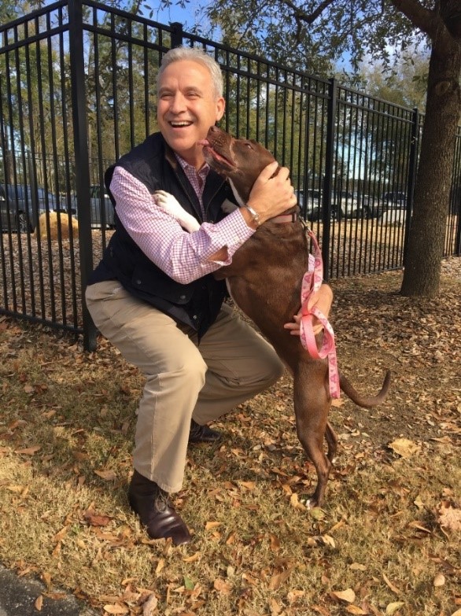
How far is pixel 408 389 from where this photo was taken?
4.38 meters

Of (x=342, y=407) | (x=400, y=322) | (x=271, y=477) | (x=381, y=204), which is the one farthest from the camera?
(x=381, y=204)

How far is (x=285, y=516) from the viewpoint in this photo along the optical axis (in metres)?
2.75

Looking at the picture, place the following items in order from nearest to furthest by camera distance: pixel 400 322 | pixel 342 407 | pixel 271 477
1. pixel 271 477
2. pixel 342 407
3. pixel 400 322

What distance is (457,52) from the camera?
6.15 metres

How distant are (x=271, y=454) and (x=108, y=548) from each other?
1.29 meters

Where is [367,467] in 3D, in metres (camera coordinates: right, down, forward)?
(0.87, 1.01, 3.22)

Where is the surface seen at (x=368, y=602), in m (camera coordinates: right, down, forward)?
(0.60, 1.28, 2.21)

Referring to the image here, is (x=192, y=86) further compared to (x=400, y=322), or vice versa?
(x=400, y=322)

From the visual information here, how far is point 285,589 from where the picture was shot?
2260mm

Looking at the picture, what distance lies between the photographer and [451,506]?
9.32ft

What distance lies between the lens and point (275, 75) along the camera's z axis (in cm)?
634

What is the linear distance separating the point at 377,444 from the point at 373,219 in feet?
23.1

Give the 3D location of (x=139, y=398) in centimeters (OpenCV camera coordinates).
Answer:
(-72, 71, 400)

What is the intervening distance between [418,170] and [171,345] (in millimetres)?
5426

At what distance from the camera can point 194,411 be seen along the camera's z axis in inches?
131

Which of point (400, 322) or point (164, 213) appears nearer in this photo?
point (164, 213)

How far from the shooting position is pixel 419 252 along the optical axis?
6766 mm

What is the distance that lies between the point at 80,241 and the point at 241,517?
109 inches

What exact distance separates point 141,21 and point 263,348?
126 inches

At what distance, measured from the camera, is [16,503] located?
2764 millimetres

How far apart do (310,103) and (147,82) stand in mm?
3520
